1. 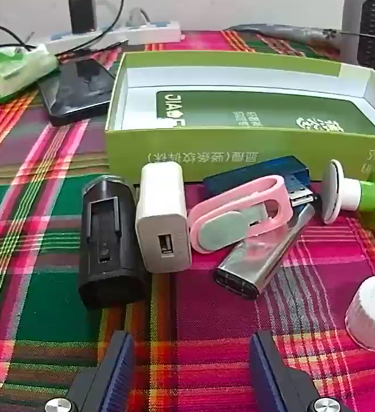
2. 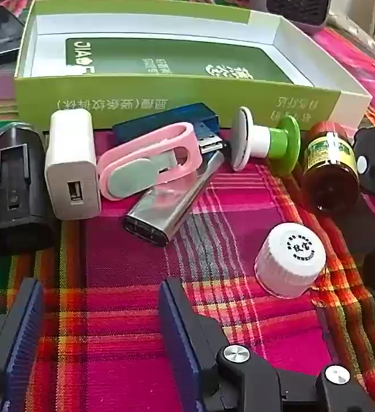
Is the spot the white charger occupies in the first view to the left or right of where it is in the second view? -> right
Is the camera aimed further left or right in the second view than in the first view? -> right
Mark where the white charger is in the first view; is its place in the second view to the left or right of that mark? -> left
